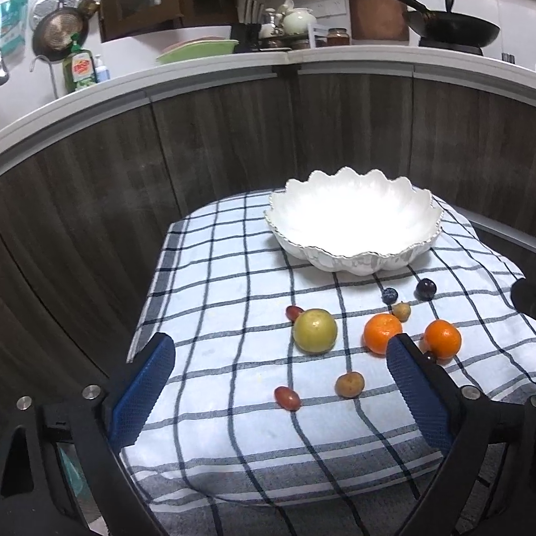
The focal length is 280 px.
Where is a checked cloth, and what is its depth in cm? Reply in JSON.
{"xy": [219, 460], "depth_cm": 19.9}
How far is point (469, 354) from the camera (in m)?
0.247
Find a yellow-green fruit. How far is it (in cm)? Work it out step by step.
Pixel: (314, 329)
Edge pixels: (293, 331), (337, 331)
Span in pixels = 337 - 293 = 44 px
True span ≈ 4.7 cm
Depth = focal length × true span / span in pixels = 280 × 4.7 / 44 = 29.9 cm
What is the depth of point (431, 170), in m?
0.590
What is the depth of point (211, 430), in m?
0.224
